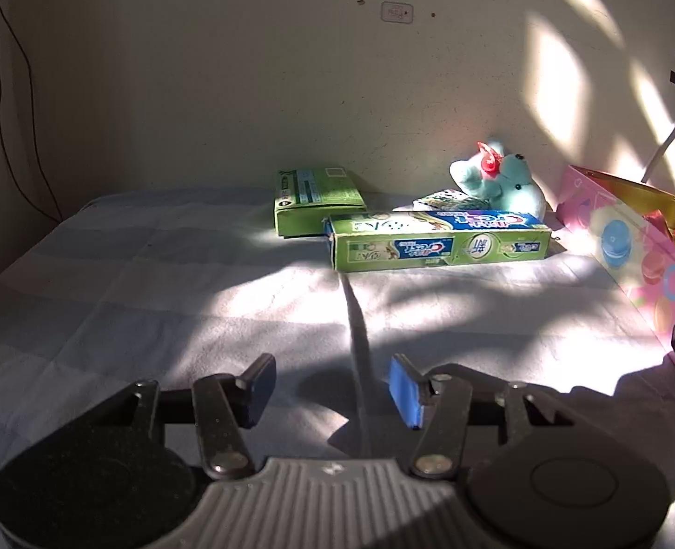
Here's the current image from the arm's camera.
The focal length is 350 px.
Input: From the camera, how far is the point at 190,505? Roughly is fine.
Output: 5 cm.
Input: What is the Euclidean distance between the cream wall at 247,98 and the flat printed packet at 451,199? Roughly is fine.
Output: 25 cm.
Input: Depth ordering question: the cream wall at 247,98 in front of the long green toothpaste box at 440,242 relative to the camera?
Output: No.
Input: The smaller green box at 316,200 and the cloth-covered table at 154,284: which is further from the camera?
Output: The smaller green box.
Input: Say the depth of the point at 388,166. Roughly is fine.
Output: 39 cm.
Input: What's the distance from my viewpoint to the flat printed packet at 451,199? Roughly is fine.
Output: 33 cm.
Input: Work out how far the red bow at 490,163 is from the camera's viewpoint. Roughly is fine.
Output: 32 cm.
